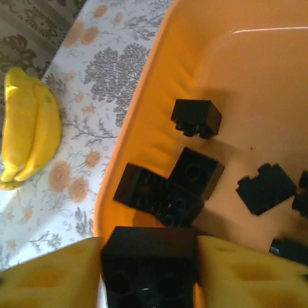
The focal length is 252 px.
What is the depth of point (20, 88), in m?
0.307
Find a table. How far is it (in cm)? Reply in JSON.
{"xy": [95, 71], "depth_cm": 32.9}
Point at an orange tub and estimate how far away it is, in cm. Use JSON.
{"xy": [133, 122], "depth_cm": 19.3}
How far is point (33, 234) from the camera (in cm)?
30.8
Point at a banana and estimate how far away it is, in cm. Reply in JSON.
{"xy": [31, 128], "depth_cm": 29.4}
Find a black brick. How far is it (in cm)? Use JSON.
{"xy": [146, 257], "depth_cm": 8.1}
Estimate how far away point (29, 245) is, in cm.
30.6
